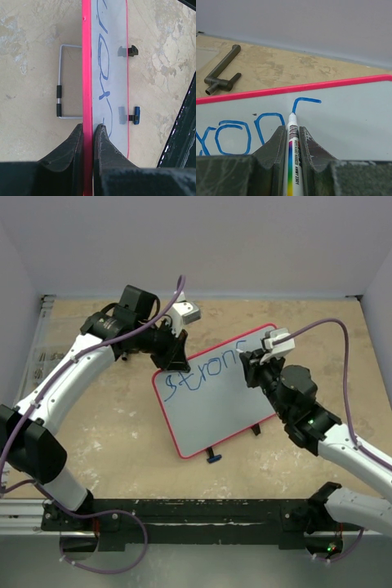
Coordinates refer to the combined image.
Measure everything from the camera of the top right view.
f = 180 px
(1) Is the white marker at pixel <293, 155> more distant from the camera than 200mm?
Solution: no
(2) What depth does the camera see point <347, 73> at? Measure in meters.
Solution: 0.54m
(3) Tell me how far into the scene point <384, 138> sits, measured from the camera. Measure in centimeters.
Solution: 20cm
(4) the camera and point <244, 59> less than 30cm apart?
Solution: no
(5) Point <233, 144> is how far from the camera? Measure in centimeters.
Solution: 19cm
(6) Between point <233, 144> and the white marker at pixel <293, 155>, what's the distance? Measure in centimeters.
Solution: 11cm
